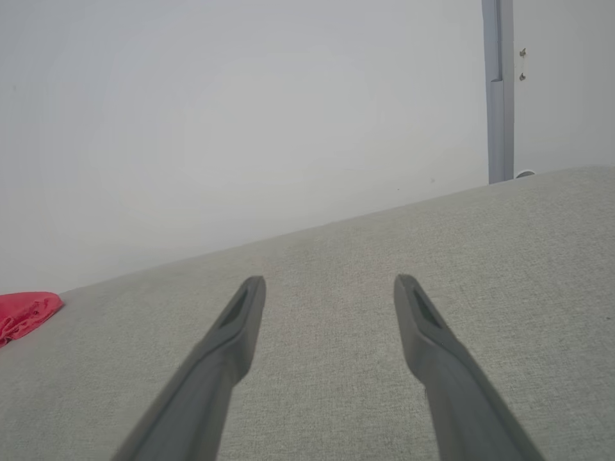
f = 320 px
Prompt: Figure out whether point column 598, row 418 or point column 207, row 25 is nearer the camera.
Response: Point column 598, row 418

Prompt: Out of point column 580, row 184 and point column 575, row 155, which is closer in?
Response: Point column 580, row 184

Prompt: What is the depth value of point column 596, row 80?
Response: 50.9 centimetres

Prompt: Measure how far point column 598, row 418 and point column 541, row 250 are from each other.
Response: 15.0 centimetres

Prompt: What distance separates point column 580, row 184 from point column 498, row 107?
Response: 23.1 centimetres

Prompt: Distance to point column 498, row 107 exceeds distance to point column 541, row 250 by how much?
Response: 25.6 centimetres

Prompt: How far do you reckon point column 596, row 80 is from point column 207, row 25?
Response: 66.3 centimetres

